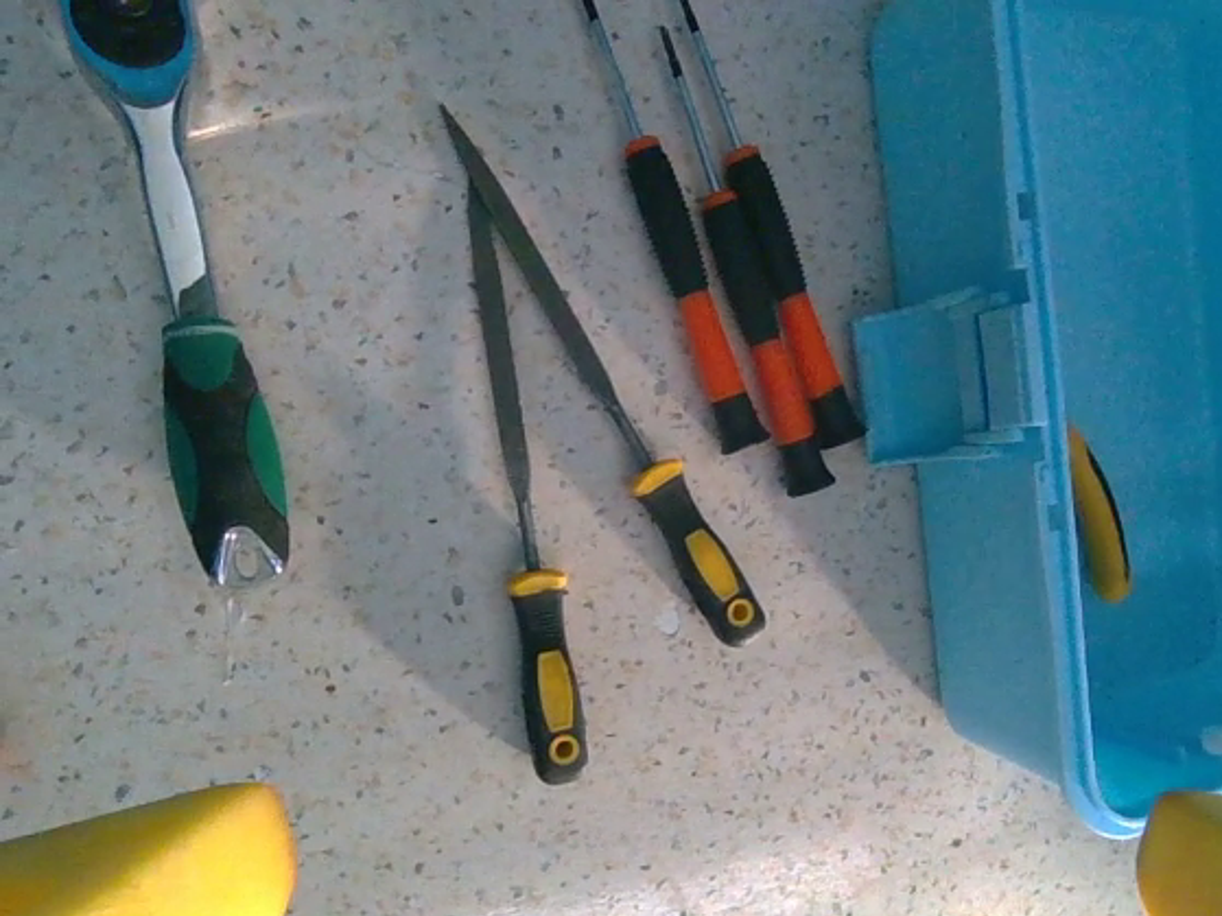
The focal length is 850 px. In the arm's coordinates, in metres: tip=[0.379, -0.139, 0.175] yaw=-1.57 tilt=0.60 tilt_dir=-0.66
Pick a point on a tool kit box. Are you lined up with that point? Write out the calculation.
Tool kit box: pixel (1133, 261)
Going straight down, the gripper lands at: (497, 637)
Gap right in the picture ~ 0.234 m
Gap up in the picture ~ 0.131 m
Picture right, in the arm's axes = (cos(yaw), sin(yaw)) = (cos(-1.57), sin(-1.57)) = (0.001, -1.000)
Picture up, in the arm's axes = (-sin(yaw), cos(yaw)) = (1.000, 0.001)
Move = gap right * picture right + gap up * picture up = 0.234 * (0.001, -1.000) + 0.131 * (1.000, 0.001) = (0.131, -0.234) m
Target = tip + move = (0.379, -0.139) + (0.131, -0.234) = (0.510, -0.373) m
Length of the move = sqrt(0.131**2 + (-0.234)**2) = 0.268 m
Lined up (within 0.02 m)? 0.268 >= 0.02, so no
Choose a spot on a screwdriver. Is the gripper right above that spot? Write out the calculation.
Screwdriver: pixel (750, 175)
Going straight down, the gripper lands at: (497, 637)
Gap right in the picture ~ 0.073 m
Gap up in the picture ~ 0.137 m
Picture right, in the arm's axes = (cos(yaw), sin(yaw)) = (cos(-1.57), sin(-1.57)) = (0.001, -1.000)
Picture up, in the arm's axes = (-sin(yaw), cos(yaw)) = (1.000, 0.001)
Move = gap right * picture right + gap up * picture up = 0.073 * (0.001, -1.000) + 0.137 * (1.000, 0.001) = (0.137, -0.073) m
Target = tip + move = (0.379, -0.139) + (0.137, -0.073) = (0.516, -0.212) m
Length of the move = sqrt(0.137**2 + (-0.073)**2) = 0.155 m
Lined up (within 0.02 m)? 0.155 >= 0.02, so no
